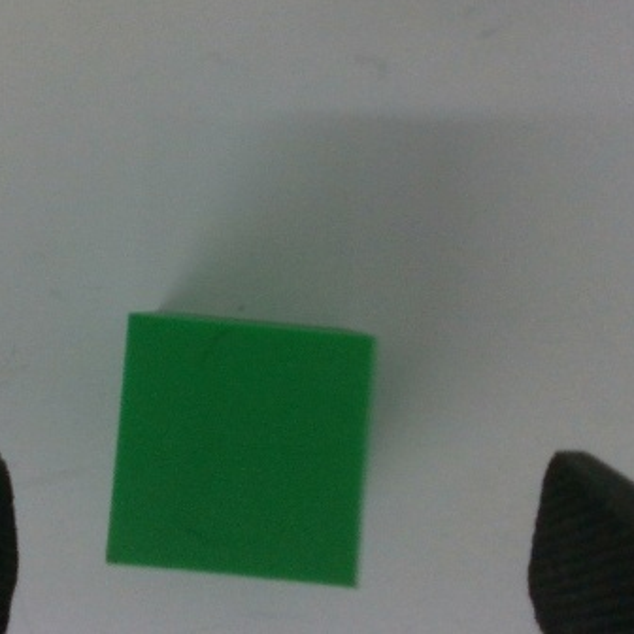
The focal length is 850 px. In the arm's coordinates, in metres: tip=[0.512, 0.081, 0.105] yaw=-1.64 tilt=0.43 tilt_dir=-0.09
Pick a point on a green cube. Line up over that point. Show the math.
Green cube: pixel (240, 448)
Going straight down, the gripper lands at: (254, 485)
Gap right in the picture ≈ -0.002 m
Gap up in the picture ≈ 0.007 m
Picture right, in the arm's axes = (cos(yaw), sin(yaw)) = (cos(-1.64), sin(-1.64)) = (-0.069, -0.998)
Picture up, in the arm's axes = (-sin(yaw), cos(yaw)) = (0.998, -0.069)
Move = gap right × picture right + gap up × picture up = -0.002 × (-0.069, -0.998) + 0.007 × (0.998, -0.069) = (0.007, 0.002) m
New position = tip + move = (0.512, 0.081) + (0.007, 0.002) = (0.519, 0.083) m
Length of the move = √(0.007² + 0.002²) = 0.007 m
Lined up to begin with (within 0.02 m)? 0.007 < 0.02, so yes
